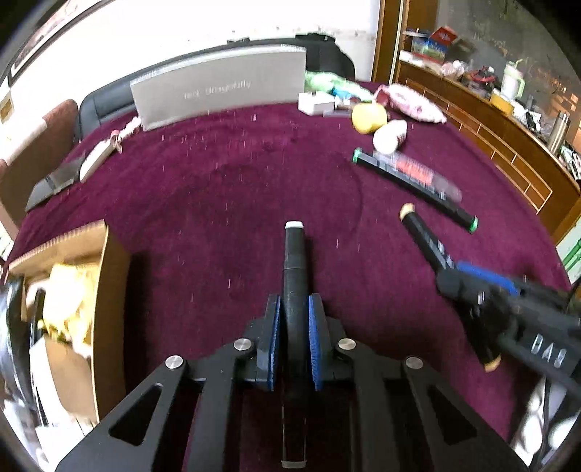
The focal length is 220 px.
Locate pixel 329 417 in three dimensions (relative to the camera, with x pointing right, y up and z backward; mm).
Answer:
(20, -89, -90)

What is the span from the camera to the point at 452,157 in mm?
251

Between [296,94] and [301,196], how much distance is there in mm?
244

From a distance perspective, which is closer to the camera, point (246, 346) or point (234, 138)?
point (246, 346)

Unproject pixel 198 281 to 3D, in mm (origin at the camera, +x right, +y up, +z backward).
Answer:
(-61, -23, -135)

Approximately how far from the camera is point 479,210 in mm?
185

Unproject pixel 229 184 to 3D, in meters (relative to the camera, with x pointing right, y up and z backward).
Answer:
(-0.056, 0.055, -0.191)

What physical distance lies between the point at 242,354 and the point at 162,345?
2.90 inches

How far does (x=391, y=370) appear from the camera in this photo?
0.207ft

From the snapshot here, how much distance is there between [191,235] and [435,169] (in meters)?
0.278

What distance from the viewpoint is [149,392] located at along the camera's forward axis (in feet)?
0.160

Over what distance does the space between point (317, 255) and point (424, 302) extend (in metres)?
0.082

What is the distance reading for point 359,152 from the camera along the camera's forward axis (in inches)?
8.15

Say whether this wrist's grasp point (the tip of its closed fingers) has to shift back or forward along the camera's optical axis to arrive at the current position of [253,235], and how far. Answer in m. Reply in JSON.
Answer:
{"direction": "forward", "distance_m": 0.028}

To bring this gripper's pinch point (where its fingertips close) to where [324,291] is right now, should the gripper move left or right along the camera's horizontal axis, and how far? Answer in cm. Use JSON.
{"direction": "right", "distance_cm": 2.0}

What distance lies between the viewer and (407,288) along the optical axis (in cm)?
13.4

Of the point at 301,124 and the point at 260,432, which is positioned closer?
the point at 260,432

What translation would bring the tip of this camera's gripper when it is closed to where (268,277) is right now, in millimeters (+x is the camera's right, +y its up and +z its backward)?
(-14, 15, -8)

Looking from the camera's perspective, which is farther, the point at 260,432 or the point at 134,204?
the point at 134,204

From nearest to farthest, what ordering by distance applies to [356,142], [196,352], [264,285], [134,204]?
[196,352]
[264,285]
[134,204]
[356,142]

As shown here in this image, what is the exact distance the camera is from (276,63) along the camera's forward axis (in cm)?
25.3

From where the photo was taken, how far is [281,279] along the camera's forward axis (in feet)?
0.453

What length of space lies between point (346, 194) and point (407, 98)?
0.307 meters

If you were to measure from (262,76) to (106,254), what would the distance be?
32.0 cm

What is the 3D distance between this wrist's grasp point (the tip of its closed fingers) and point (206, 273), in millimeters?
59

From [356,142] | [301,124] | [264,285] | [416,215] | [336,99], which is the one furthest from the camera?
[336,99]

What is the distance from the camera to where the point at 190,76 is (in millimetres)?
233
